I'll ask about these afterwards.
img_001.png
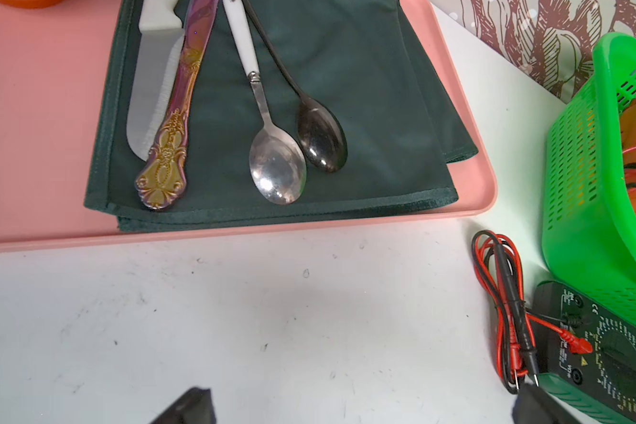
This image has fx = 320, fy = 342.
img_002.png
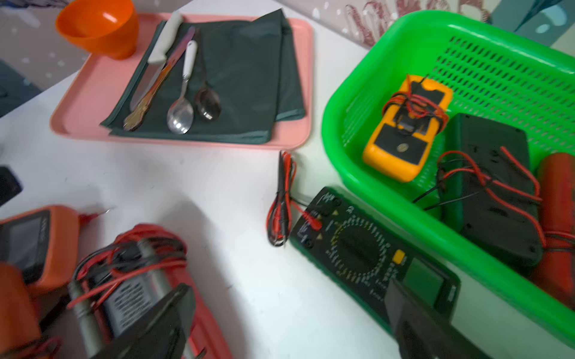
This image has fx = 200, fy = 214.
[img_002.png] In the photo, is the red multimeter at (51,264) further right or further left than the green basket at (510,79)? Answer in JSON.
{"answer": "left"}
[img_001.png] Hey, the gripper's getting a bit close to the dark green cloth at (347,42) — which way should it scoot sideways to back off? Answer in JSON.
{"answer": "right"}
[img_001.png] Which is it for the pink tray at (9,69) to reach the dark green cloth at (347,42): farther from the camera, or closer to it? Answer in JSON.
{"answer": "farther"}
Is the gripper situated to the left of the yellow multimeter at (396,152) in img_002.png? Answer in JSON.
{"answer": true}
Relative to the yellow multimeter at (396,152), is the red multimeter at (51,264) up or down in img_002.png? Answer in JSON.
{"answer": "down"}
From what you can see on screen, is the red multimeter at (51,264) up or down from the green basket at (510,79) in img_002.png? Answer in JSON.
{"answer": "down"}
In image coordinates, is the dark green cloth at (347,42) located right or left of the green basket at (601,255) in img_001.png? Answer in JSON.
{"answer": "left"}
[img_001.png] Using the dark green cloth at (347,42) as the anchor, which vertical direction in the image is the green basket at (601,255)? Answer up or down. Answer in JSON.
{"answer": "down"}
